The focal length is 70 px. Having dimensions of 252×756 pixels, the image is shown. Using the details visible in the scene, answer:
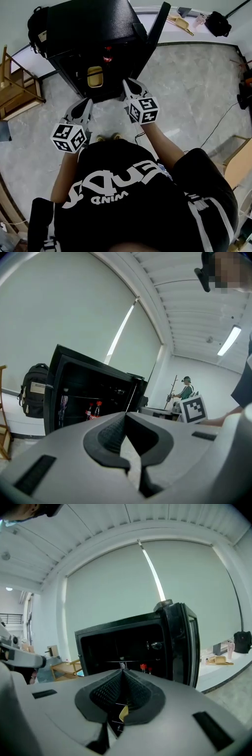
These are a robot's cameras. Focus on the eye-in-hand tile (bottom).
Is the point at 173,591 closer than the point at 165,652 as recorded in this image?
No

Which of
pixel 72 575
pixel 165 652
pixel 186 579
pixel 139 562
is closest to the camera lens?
pixel 165 652

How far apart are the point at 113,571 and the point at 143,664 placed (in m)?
1.333

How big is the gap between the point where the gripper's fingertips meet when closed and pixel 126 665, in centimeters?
46.8

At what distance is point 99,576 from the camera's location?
3.461 feet

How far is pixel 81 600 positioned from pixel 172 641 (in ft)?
4.697

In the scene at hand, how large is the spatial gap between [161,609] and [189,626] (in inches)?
3.11

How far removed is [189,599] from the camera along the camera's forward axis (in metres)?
0.784

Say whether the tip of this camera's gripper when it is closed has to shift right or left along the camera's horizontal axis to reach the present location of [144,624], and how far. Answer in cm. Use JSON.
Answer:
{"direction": "right", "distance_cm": 6.3}

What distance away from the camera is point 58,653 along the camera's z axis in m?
1.036

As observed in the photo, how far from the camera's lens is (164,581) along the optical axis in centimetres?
85.2

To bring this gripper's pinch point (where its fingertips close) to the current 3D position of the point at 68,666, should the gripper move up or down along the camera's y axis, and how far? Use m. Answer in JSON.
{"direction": "down", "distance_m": 0.456}

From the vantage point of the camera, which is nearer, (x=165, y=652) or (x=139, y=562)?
(x=165, y=652)

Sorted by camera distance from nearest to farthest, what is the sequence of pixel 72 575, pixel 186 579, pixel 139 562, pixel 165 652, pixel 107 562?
pixel 165 652 → pixel 186 579 → pixel 139 562 → pixel 107 562 → pixel 72 575

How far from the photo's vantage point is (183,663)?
0.136 metres

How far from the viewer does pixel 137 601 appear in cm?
94.3

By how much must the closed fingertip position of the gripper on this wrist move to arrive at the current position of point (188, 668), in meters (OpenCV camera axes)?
(0.148, 0.032, 0.020)

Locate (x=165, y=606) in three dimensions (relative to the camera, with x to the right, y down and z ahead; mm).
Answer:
(93, -55, 158)

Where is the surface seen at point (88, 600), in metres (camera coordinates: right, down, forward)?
(-0.608, -0.482, 1.092)

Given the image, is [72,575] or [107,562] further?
[72,575]

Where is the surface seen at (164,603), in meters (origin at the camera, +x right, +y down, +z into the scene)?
(0.090, -0.061, 0.157)

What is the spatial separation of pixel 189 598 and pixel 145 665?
42.38 inches

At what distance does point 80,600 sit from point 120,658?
4.017 feet

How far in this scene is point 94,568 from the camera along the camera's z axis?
1.080 metres

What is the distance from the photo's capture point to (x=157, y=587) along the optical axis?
34.51 inches

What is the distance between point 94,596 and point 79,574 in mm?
759

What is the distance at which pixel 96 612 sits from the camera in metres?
1.062
